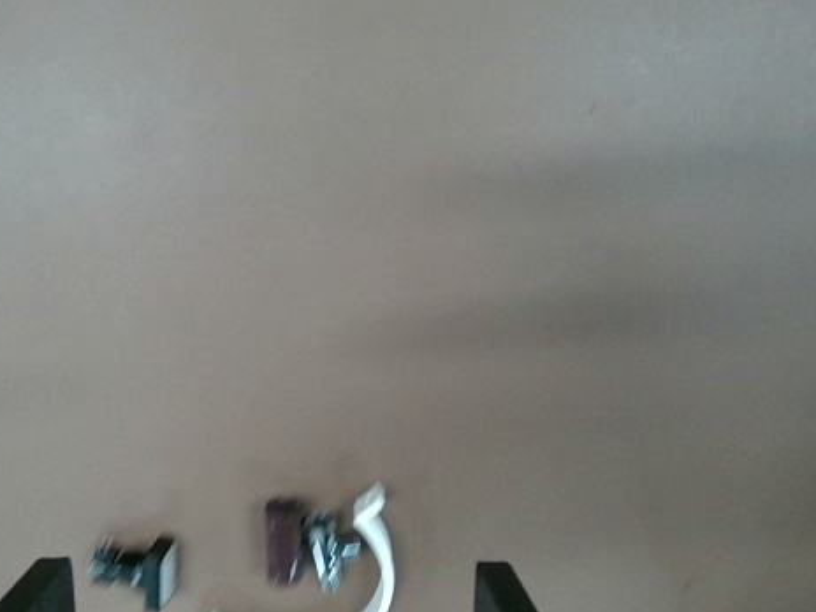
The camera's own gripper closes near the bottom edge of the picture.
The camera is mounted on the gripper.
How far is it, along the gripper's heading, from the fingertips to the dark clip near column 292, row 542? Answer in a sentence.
The along-axis distance from the fingertips to the dark clip near column 292, row 542 works out to 33.7 cm.
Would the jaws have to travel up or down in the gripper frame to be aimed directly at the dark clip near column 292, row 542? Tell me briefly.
It's down.
